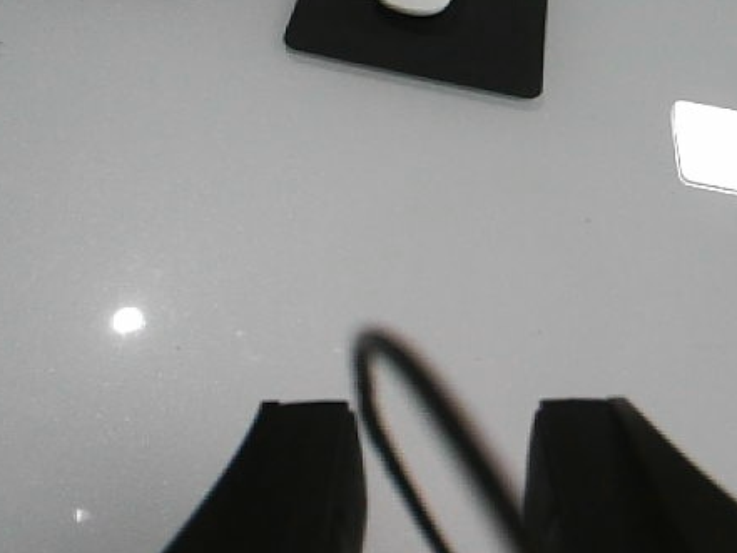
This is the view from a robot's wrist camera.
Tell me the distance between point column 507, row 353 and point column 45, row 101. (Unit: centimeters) About 28.1 centimeters.
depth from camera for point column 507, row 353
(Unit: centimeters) About 39.5 centimeters.
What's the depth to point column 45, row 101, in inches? About 18.0 inches.
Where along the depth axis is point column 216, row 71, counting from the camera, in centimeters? About 48.6 centimeters.
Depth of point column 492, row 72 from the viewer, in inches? About 20.1 inches.
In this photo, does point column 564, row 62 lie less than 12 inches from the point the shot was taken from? No.
